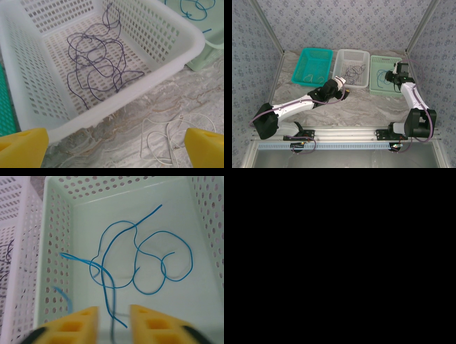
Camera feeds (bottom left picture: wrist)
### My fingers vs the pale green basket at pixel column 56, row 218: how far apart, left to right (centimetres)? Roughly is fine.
Estimate: 10 centimetres to the left.

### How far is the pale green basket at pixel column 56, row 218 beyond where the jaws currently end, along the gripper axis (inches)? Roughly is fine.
Approx. 7 inches.

